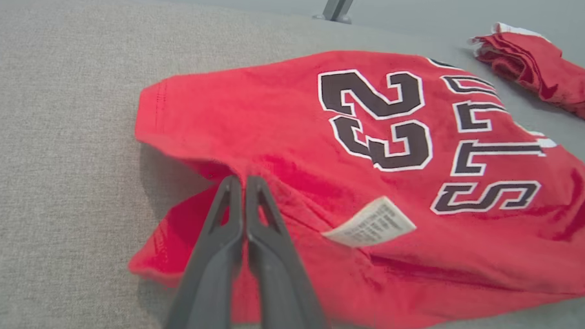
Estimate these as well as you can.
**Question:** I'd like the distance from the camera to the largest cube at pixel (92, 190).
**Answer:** I don't see the largest cube anywhere in the frame.

**Question:** Point to a red cloth.
**Answer:** (386, 174)

**Question:** What is the distance between the camera and point (526, 20)?
**Answer:** I'd say 901 mm.

